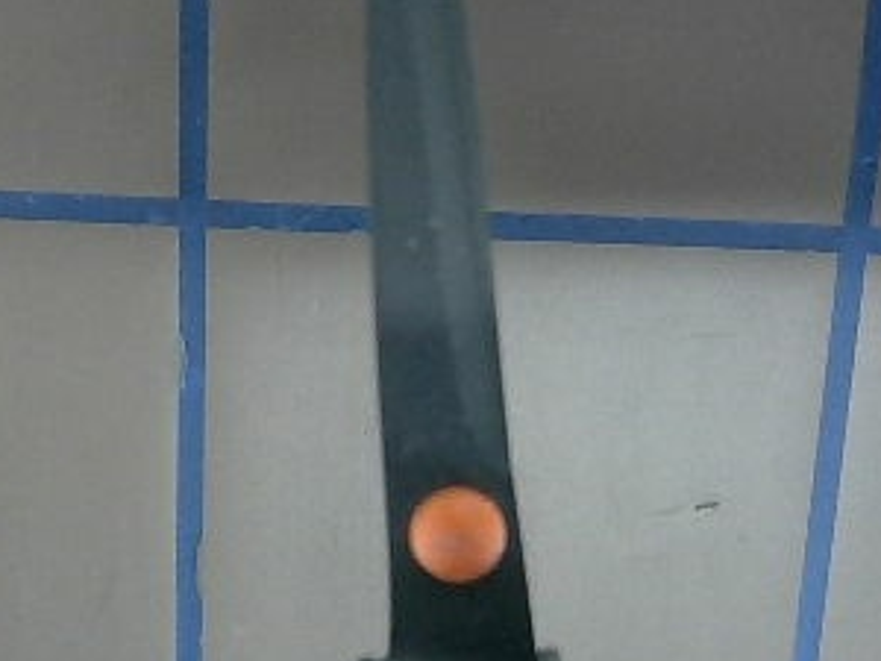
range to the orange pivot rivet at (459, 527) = 149 mm
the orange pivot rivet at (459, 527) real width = 11 mm
